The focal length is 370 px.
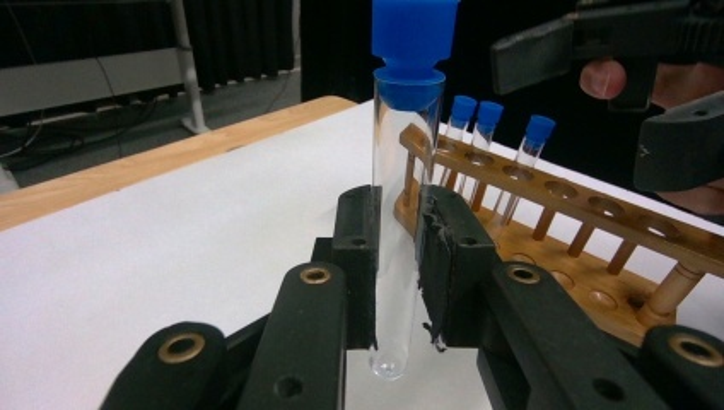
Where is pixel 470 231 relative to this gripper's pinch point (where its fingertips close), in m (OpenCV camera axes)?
(0.013, -0.002, -0.035)

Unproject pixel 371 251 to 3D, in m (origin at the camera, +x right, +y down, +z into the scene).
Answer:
(0.002, 0.010, 0.078)

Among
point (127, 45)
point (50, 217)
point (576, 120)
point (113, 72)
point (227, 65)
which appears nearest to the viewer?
point (50, 217)

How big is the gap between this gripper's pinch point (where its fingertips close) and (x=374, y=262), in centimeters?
3.5

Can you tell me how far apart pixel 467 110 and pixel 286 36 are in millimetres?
2476

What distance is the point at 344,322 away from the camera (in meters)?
0.061

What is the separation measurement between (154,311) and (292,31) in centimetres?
257.7

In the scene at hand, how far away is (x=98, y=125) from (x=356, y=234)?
212.9 centimetres

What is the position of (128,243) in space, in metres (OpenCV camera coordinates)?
(-0.188, 0.030, 0.297)

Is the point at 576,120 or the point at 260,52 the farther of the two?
the point at 260,52

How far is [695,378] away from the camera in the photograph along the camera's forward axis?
0.050m

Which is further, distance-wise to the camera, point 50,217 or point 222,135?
point 222,135

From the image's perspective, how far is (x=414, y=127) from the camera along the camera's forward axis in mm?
66

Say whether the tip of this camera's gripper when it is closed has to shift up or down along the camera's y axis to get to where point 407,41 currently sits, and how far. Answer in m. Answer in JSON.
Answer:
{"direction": "up", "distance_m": 0.033}

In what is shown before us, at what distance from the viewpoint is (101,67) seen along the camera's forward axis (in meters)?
1.364

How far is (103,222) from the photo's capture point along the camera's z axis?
314mm

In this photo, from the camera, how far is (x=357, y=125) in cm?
51.9

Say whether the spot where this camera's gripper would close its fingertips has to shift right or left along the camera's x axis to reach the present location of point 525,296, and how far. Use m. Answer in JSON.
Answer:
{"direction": "right", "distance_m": 0.019}

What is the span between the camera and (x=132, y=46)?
5.724 ft

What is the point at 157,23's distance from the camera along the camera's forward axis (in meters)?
1.800

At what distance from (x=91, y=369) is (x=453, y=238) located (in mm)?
239

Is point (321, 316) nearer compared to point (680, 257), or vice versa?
point (321, 316)

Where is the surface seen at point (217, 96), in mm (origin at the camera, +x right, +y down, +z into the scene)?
(-838, -634, 2143)

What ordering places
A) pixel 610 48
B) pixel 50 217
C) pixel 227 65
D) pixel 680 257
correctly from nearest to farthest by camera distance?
pixel 610 48 < pixel 680 257 < pixel 50 217 < pixel 227 65

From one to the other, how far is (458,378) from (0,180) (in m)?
1.683

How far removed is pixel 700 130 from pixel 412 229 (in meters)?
0.082

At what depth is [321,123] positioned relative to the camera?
0.514 m
